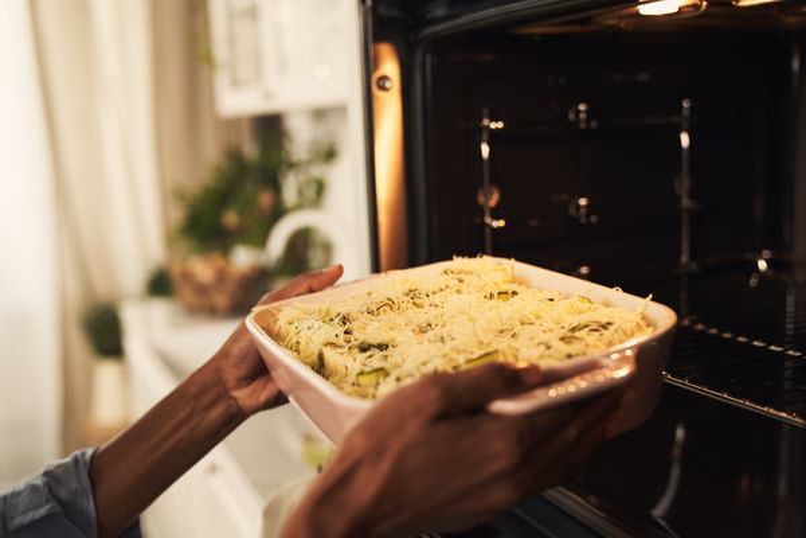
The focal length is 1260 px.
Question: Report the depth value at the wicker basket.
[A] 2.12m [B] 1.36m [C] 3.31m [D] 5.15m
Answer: [C]

